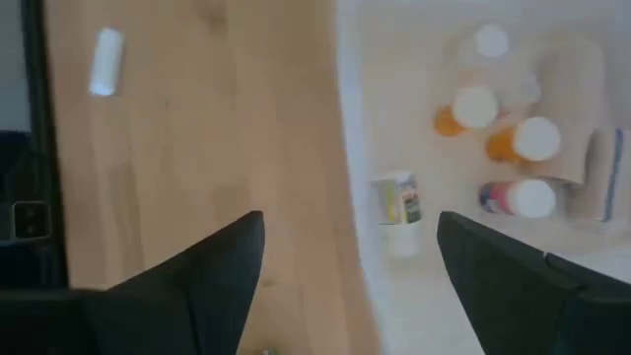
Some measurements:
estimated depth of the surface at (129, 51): 39.4 cm
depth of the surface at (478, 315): 8.4 cm
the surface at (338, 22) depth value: 39.8 cm
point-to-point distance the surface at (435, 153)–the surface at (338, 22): 20.2 cm
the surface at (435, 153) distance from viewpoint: 38.4 cm
